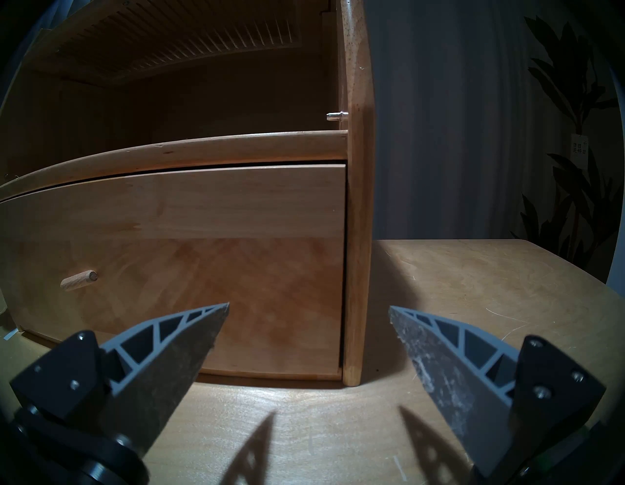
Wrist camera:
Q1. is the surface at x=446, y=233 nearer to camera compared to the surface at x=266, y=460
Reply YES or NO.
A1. NO

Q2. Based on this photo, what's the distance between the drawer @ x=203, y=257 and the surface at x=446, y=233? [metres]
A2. 1.051 metres

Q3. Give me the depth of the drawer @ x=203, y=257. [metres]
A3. 0.135 metres

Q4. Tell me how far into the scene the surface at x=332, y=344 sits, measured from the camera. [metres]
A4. 0.151 metres

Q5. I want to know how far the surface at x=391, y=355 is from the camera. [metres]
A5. 0.192 metres

